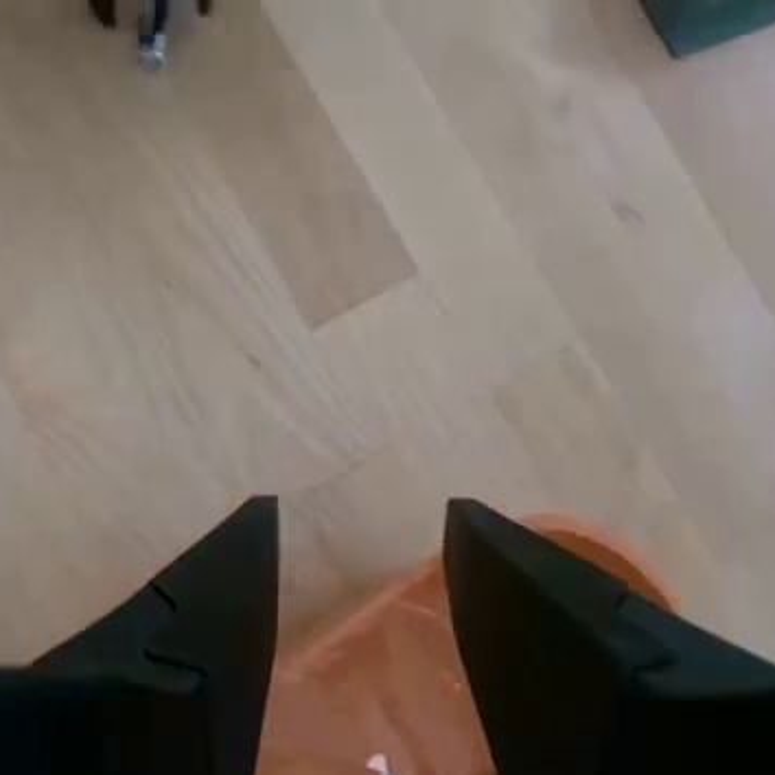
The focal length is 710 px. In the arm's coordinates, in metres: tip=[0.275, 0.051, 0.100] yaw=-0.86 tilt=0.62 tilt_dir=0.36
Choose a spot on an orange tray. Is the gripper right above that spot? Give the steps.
Orange tray: pixel (417, 660)
Spot straight below the gripper: (245, 535)
Gap right in the image ≈ 0.056 m
Gap up in the image ≈ -0.038 m
Image right, in the arm's axes = (cos(yaw), sin(yaw)) = (cos(-0.86), sin(-0.86)) = (0.652, -0.758)
Image up, in the arm's axes = (-sin(yaw), cos(yaw)) = (0.758, 0.652)
Move = gap right × image right + gap up × image up = 0.056 × (0.652, -0.758) + (-0.038) × (0.758, 0.652) = (0.008, -0.067) m
New position = tip + move = (0.275, 0.051) + (0.008, -0.067) = (0.283, -0.016) m
Distance to move = √(0.008² + (-0.067)²) = 0.067 m
Lined up (within 0.02 m)? 0.067 ≥ 0.02, so no
